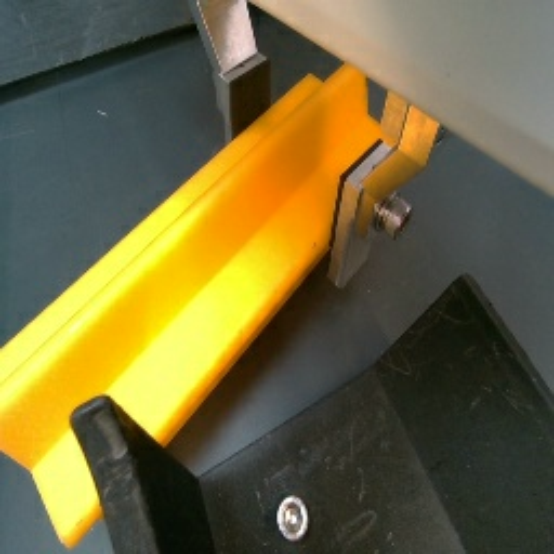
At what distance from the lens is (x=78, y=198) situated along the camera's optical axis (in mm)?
176

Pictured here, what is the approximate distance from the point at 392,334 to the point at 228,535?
8.4 centimetres

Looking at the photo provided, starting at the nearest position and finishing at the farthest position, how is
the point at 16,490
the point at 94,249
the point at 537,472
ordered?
the point at 537,472 → the point at 16,490 → the point at 94,249

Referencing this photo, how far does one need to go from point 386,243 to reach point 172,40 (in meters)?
0.181

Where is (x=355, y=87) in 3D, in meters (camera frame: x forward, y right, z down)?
(0.131, 0.033, -0.056)

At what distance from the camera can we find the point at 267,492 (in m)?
0.111

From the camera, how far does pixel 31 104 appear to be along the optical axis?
0.209 meters

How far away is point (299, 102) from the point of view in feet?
0.446

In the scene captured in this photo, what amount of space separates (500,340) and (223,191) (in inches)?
3.52

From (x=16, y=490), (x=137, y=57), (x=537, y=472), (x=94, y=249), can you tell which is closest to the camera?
(x=537, y=472)

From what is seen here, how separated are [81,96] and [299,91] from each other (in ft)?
0.498

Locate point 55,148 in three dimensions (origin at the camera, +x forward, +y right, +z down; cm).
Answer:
(19.3, -12.4, -5.7)

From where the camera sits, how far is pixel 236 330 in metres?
0.104

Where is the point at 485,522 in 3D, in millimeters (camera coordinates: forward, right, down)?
(99, 64, 54)

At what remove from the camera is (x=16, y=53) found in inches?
8.02

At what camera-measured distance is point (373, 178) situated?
97mm

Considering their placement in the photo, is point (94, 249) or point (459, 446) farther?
point (94, 249)

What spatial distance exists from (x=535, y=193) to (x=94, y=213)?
0.730ft

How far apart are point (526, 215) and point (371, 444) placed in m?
0.120

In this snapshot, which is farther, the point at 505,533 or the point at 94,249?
the point at 94,249

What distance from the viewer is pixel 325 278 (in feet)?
0.498

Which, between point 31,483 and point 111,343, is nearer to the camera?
point 111,343

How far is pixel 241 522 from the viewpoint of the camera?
0.107 m
